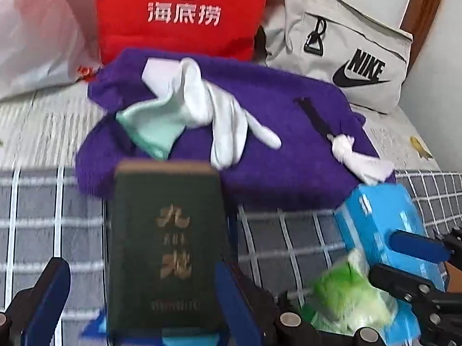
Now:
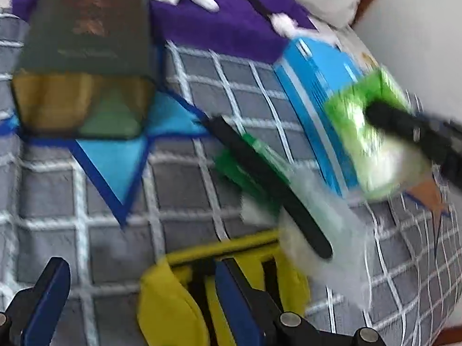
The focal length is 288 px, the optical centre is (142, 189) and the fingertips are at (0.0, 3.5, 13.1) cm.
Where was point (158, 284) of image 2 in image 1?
out of view
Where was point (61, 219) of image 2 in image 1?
out of view
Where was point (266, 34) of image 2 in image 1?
[328, 187]
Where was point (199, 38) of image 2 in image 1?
[267, 201]
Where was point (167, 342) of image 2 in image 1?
out of view
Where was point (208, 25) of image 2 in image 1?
[276, 191]
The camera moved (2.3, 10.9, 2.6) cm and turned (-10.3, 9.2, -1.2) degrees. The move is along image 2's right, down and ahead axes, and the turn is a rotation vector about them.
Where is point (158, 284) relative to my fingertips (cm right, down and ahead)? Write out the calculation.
Match in image 1: out of view, so can't triangulate
Depth ≈ 13.1 cm
Right of the camera ≈ 0.7 cm
Down from the camera ≈ 4.5 cm
From the fingertips = (right, down, depth) - fingertips = (0.7, 4.5, 13.1) - (0.0, 3.5, 13.1) = (0.7, 1.0, 0.0) cm
Between the fingers? maybe
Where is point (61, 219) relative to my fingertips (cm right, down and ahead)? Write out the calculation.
Match in image 1: out of view, so can't triangulate
Depth ≈ 15.9 cm
Right of the camera ≈ -4.7 cm
Down from the camera ≈ 1.7 cm
From the fingertips = (right, down, depth) - fingertips = (-4.7, 1.7, 15.9) - (0.0, 3.5, 13.1) = (-4.7, -1.8, 2.8) cm
Between the fingers? no
